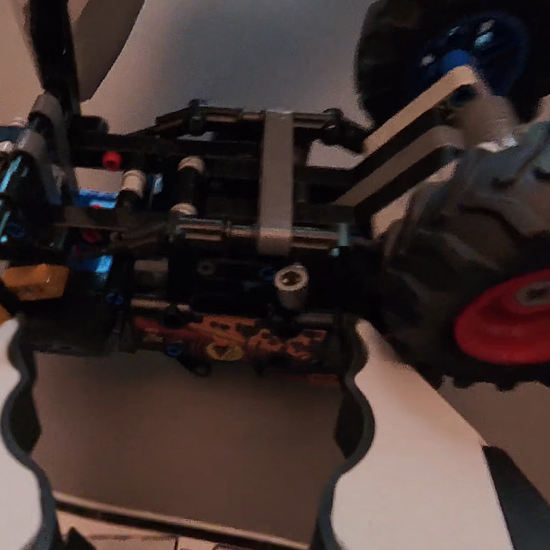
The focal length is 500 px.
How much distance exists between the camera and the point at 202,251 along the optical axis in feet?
0.43

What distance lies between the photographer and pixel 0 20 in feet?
0.77

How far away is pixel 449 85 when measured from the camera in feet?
0.47

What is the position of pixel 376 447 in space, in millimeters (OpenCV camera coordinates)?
(17, 31, 87)

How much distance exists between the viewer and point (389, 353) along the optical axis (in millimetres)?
117

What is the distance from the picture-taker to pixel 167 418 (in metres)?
0.19

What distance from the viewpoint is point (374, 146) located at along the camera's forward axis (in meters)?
0.15

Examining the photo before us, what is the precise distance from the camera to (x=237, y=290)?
5.48 inches

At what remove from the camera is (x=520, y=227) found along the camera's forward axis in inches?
3.48

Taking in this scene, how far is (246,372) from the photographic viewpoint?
197mm
